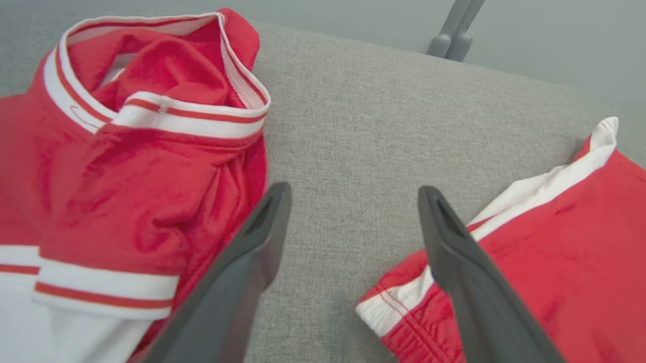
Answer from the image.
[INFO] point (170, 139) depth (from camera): 15.8 cm
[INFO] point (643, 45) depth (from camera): 61.6 cm
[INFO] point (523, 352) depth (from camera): 5.6 cm
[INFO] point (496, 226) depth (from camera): 19.7 cm
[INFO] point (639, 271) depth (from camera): 20.5 cm
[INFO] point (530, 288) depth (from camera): 18.5 cm
